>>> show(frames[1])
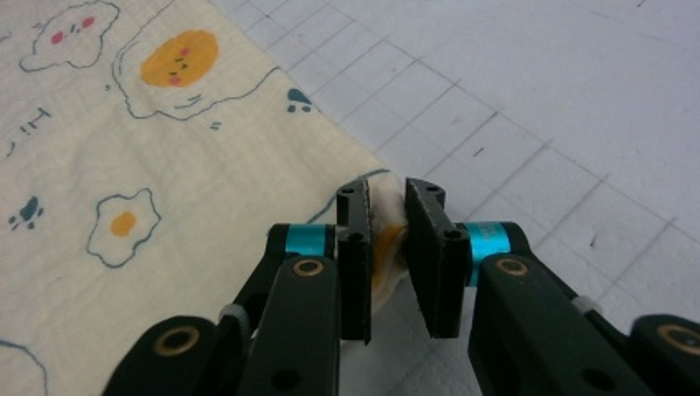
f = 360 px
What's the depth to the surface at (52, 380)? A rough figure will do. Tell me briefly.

Looks like 11 centimeters.

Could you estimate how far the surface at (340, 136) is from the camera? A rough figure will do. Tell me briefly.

Its depth is about 13 centimeters.

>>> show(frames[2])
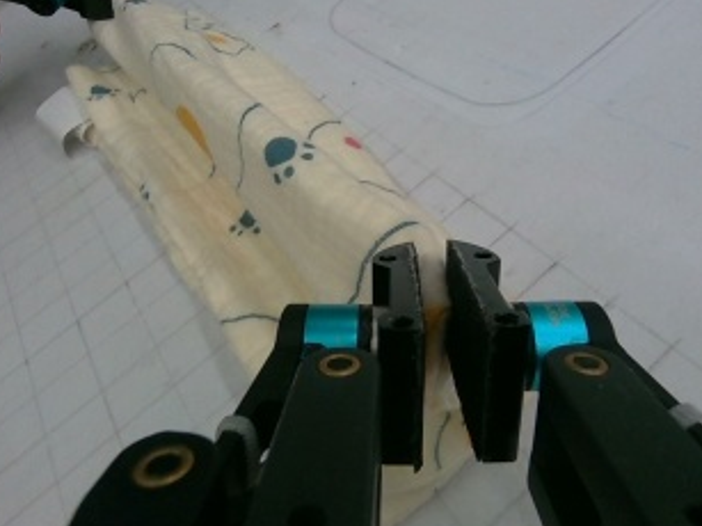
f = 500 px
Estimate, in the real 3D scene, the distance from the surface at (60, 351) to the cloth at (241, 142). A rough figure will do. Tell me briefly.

Just about 11 centimeters.

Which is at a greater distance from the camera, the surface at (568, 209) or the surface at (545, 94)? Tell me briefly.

The surface at (545, 94) lies farther out.

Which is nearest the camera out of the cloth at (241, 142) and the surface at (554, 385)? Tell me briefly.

The surface at (554, 385) is the nearer one.

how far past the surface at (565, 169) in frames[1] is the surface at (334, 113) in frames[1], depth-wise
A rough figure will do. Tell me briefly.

By about 3 centimeters.

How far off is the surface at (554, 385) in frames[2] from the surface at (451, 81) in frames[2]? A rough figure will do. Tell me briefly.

Somewhere around 17 centimeters.

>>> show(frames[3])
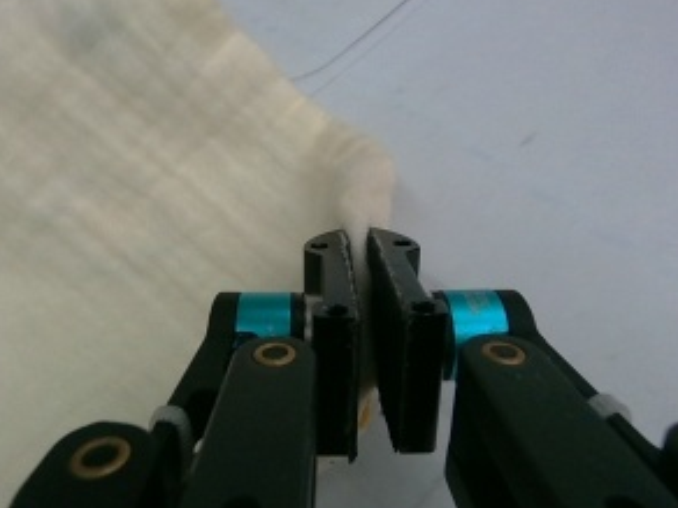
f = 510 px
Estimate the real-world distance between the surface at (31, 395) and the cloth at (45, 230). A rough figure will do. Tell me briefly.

Roughly 4 centimeters in a straight line.

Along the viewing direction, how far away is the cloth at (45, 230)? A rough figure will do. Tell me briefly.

Somewhere near 13 centimeters.

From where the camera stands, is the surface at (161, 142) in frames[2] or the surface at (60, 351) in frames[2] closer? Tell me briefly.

Closer: the surface at (60, 351) in frames[2]

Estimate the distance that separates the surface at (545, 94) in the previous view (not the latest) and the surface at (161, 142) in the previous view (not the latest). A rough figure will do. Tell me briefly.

Close to 17 centimeters.

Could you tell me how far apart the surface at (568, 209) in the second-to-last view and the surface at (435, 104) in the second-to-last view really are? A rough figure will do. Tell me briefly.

Roughly 8 centimeters.

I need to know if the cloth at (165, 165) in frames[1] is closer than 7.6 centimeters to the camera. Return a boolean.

False

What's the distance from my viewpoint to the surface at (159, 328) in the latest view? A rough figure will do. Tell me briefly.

That's 12 centimeters.

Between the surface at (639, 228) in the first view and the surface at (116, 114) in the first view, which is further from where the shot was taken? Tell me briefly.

It would be the surface at (116, 114) in the first view.

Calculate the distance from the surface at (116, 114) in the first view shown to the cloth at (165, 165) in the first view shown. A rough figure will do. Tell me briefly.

Best guess: 5 centimeters.

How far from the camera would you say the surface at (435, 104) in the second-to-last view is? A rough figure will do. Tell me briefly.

It's about 20 centimeters away.

